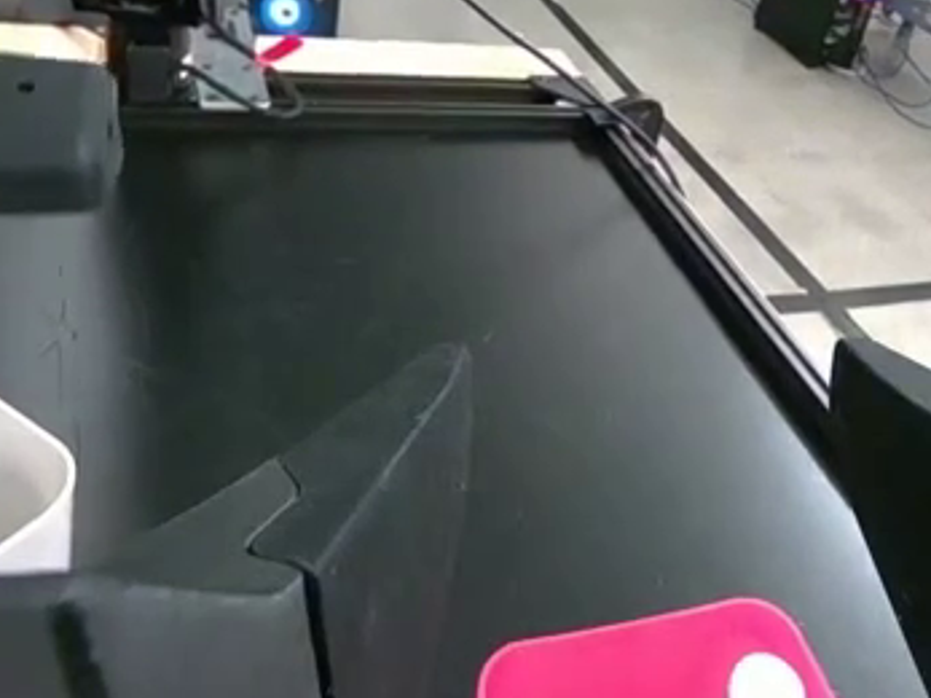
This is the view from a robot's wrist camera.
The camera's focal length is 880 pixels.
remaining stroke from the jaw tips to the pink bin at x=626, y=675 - 6 inches
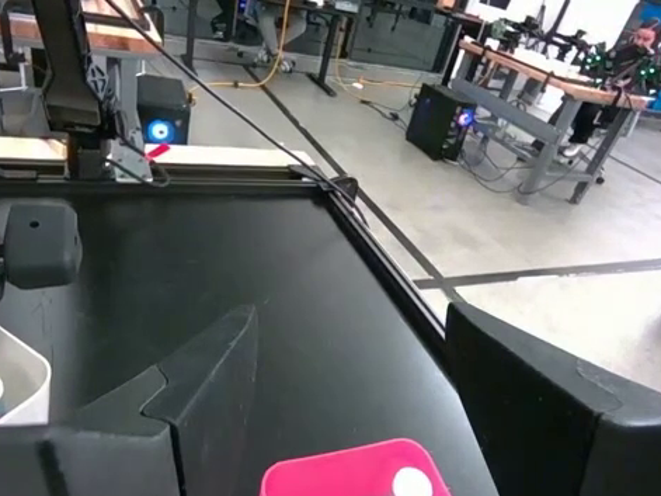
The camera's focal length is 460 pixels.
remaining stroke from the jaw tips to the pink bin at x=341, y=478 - 6 inches
